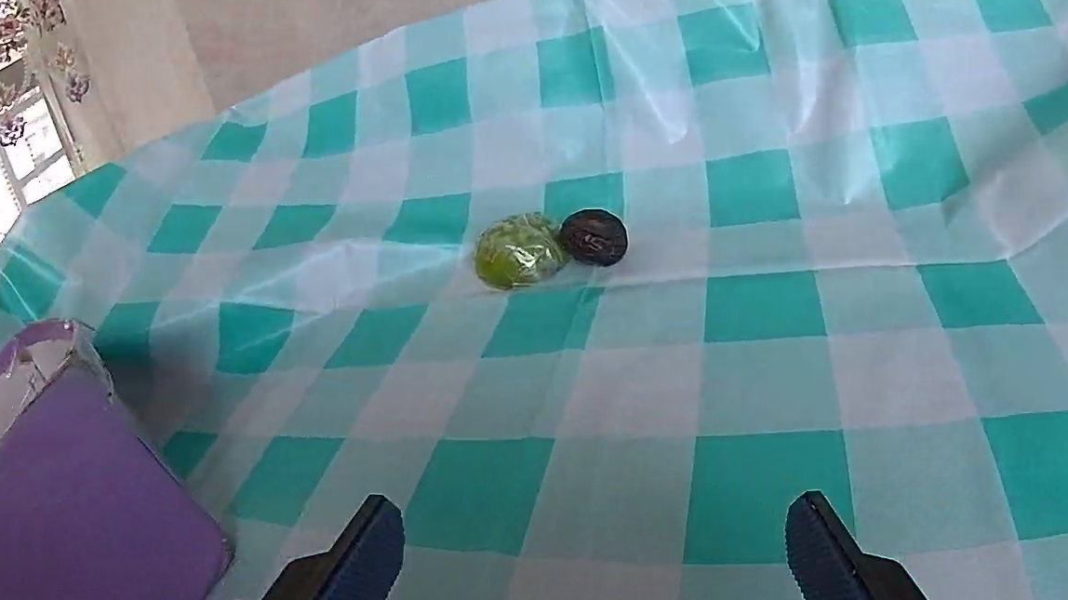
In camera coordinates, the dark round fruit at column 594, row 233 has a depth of 32.2 centimeters.
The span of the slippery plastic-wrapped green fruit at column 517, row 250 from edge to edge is 5.4 centimeters.
